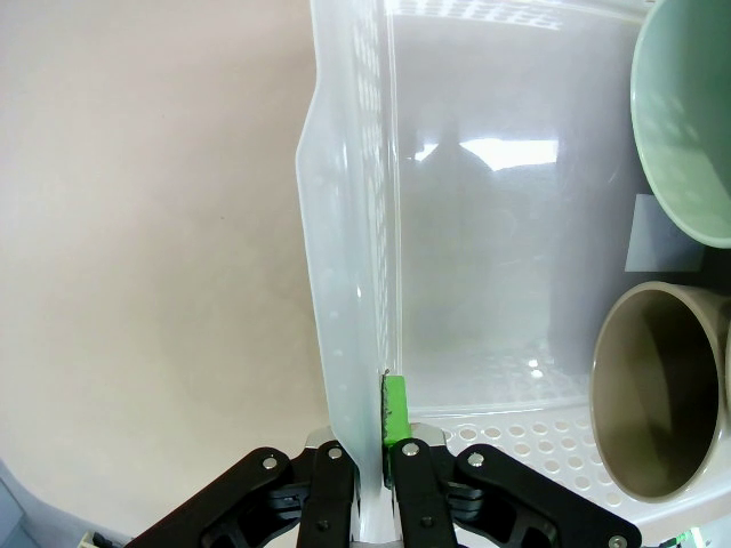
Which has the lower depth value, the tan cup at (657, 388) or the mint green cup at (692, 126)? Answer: mint green cup
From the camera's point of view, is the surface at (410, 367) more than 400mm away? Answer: No
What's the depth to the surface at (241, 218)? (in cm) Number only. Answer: 17.3
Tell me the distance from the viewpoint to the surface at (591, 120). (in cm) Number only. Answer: 15.6
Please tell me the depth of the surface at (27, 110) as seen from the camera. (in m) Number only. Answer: 0.157
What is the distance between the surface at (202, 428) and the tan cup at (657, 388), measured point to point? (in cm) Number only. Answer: 25.9
